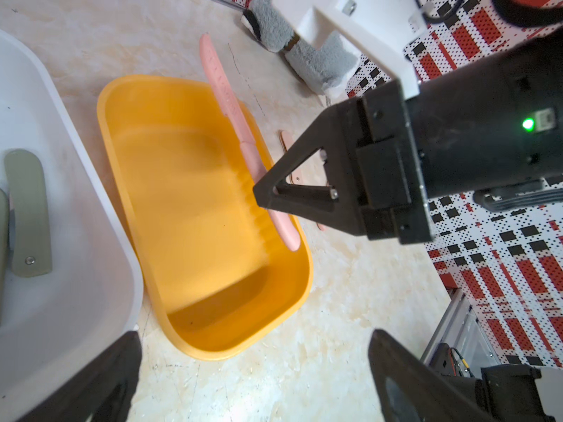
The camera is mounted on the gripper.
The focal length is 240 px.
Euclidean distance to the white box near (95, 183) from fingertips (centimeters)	14.8
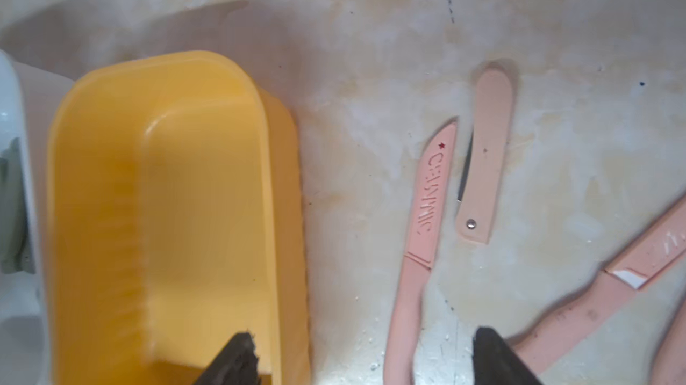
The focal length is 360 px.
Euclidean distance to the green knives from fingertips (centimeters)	39.4
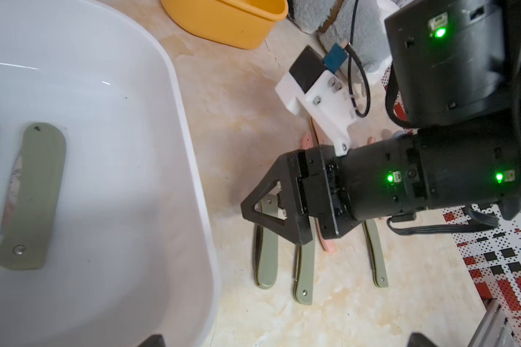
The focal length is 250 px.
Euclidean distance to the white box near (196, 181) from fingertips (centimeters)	12.0
